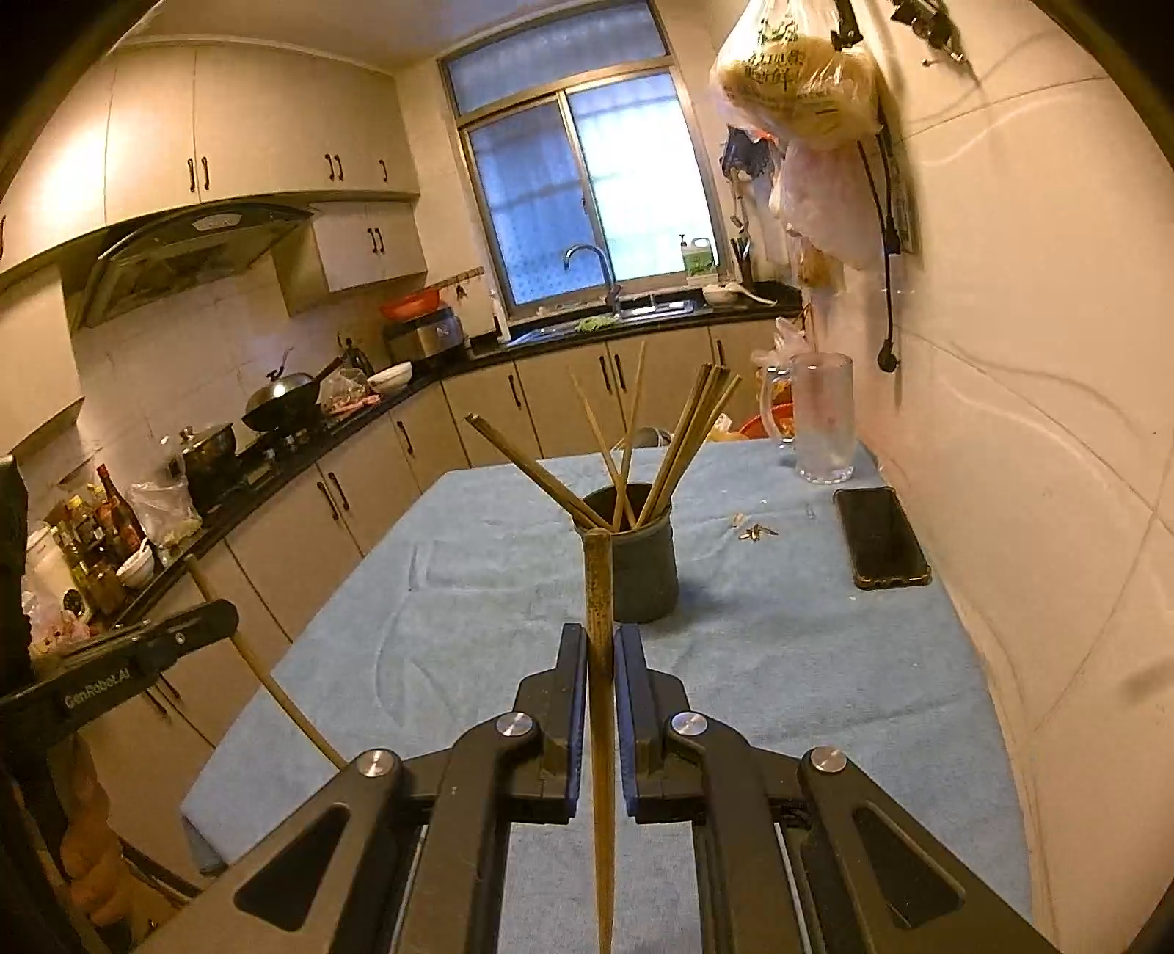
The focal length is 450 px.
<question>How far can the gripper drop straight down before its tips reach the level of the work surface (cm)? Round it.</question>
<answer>18</answer>
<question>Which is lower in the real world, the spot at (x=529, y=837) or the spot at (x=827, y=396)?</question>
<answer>spot at (x=529, y=837)</answer>
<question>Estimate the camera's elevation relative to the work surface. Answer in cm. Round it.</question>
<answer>28</answer>
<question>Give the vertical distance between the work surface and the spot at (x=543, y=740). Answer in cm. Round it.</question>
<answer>20</answer>
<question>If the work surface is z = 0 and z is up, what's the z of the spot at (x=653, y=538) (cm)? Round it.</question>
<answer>8</answer>
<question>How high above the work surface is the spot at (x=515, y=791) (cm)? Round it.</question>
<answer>21</answer>
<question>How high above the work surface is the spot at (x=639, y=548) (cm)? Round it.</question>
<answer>8</answer>
